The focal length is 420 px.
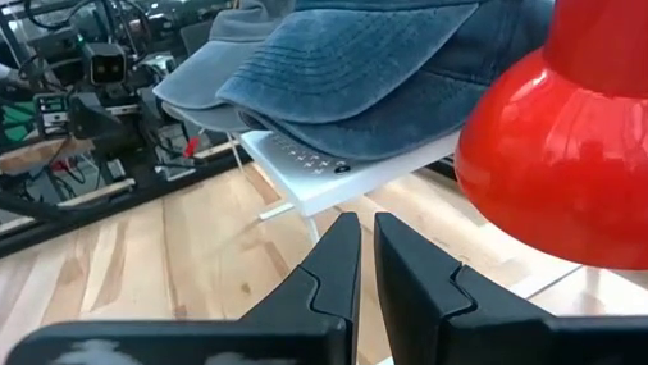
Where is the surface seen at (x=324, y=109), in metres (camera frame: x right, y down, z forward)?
(0.001, -0.038, 0.218)

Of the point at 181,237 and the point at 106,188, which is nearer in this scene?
the point at 181,237

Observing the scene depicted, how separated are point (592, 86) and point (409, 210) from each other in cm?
34.1

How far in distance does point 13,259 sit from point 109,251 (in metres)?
0.196

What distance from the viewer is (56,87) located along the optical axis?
0.562 metres

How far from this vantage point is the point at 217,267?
1.614 ft

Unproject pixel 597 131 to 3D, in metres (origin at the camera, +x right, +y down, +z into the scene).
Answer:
(0.107, -0.020, 0.157)

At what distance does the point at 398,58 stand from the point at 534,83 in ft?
0.240

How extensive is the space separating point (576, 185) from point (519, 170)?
0.076ft

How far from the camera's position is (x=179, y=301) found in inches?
17.67

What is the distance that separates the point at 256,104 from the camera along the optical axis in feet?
0.735

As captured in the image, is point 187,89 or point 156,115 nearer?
point 187,89

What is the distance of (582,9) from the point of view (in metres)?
0.148

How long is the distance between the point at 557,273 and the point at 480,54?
21.0 centimetres

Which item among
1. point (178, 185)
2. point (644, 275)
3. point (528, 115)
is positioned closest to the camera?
point (528, 115)

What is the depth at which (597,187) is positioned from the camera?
161 millimetres

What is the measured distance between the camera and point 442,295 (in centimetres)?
6.5

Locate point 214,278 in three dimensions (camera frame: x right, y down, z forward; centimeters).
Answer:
(-12.2, 10.7, 47.1)

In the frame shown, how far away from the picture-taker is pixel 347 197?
0.235 m

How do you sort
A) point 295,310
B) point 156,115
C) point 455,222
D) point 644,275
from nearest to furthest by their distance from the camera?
point 295,310 < point 644,275 < point 455,222 < point 156,115

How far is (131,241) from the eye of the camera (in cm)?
61.4

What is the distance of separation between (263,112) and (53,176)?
1.880 meters
